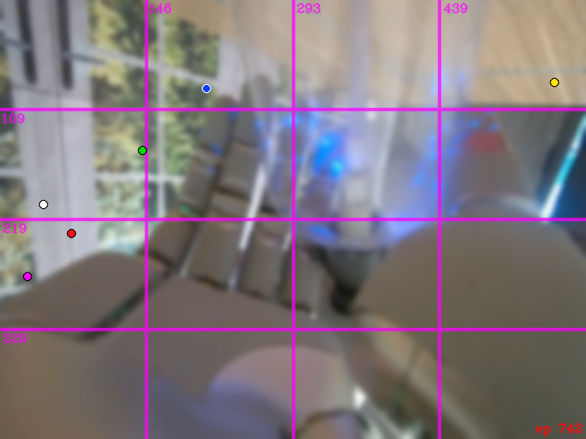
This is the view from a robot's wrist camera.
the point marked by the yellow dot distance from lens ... 44.0 centimeters
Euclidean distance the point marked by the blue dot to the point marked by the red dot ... 37.8 centimeters
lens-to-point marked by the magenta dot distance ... 48.9 centimeters
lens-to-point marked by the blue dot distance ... 59.8 centimeters
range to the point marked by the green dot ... 54.9 centimeters
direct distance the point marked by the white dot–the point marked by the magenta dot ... 13.0 centimeters
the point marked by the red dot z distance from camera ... 51.2 centimeters
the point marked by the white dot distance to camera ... 47.7 centimeters
